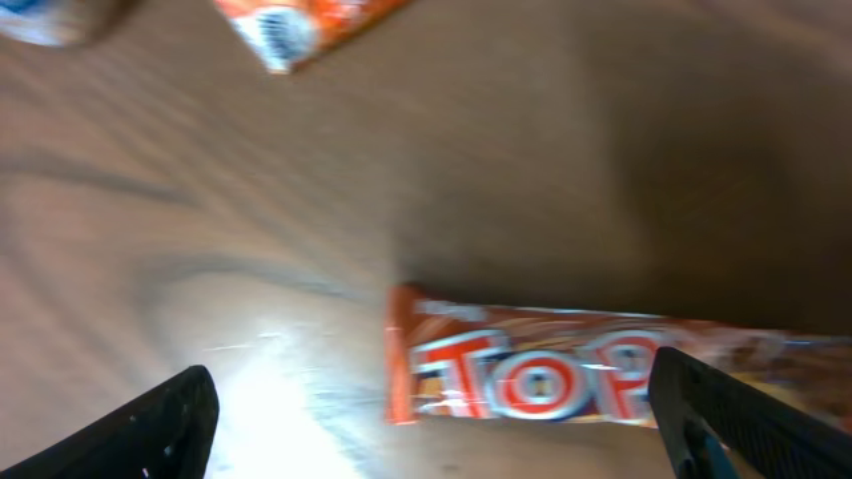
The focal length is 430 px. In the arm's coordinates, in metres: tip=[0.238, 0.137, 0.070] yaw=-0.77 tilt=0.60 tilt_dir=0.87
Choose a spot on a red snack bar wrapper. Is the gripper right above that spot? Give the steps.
Red snack bar wrapper: at (486, 361)
Going straight down, the gripper lands at: (431, 362)
Error right in the picture ≈ 0.019 m
Error up in the picture ≈ 0.002 m
Picture right, in the arm's axes = (cos(yaw), sin(yaw)) = (cos(-0.77), sin(-0.77)) = (0.718, -0.696)
Picture up, in the arm's axes = (-sin(yaw), cos(yaw)) = (0.696, 0.718)
Move = error right · picture right + error up · picture up = 0.019 · (0.718, -0.696) + 0.002 · (0.696, 0.718) = (0.015, -0.012) m
New position = tip + move = (0.238, 0.137) + (0.015, -0.012) = (0.253, 0.125) m
Length of the move = √(0.015² + (-0.012)²) = 0.019 m
Lined up (within 0.02 m)? 0.019 < 0.02, so yes
